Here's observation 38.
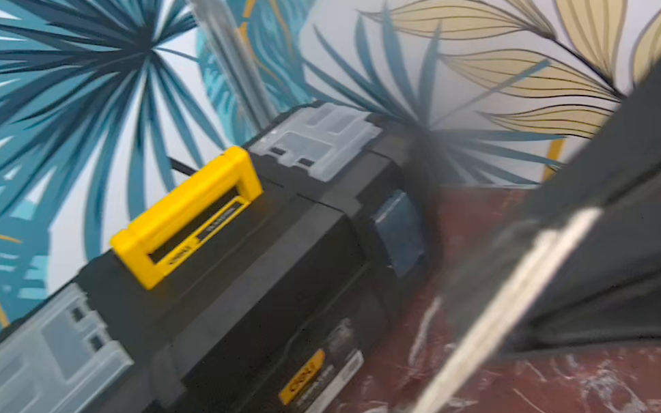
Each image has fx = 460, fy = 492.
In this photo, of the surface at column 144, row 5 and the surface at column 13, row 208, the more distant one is the surface at column 144, row 5.
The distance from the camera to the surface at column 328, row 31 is 62 cm.
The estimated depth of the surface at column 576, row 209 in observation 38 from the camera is 7 cm.
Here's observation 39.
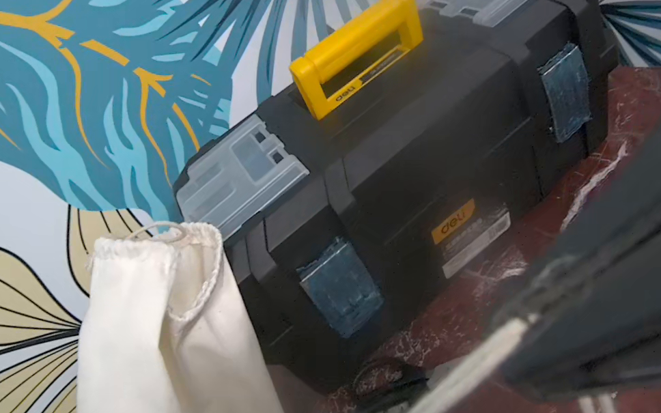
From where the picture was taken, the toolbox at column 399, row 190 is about 36 cm away.
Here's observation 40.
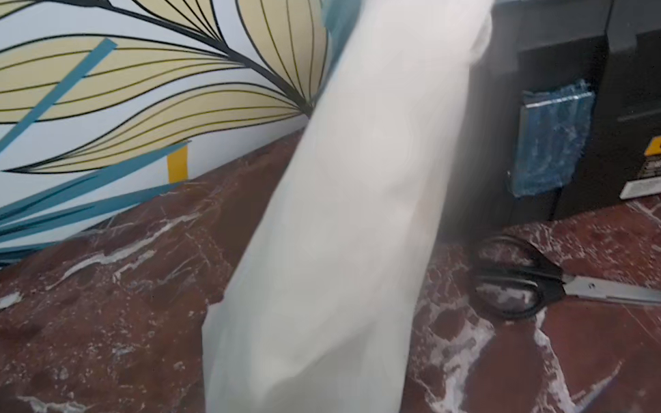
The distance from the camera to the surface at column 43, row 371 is 38 cm.
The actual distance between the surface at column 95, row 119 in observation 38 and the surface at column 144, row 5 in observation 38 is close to 16 cm.
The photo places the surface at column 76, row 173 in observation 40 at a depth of 43 cm.
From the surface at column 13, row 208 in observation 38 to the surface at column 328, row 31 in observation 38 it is 41 cm.
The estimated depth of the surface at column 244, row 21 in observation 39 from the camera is 55 cm.
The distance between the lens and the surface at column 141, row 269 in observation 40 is 42 cm.
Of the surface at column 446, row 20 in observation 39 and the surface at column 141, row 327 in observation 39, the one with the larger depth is the surface at column 446, row 20 in observation 39.
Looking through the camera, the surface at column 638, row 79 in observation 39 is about 51 cm away.
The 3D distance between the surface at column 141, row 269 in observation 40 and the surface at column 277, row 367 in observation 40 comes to 26 cm.
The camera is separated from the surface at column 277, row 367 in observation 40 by 19 cm.
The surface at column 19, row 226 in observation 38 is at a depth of 50 cm.
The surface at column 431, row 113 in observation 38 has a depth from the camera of 64 cm.
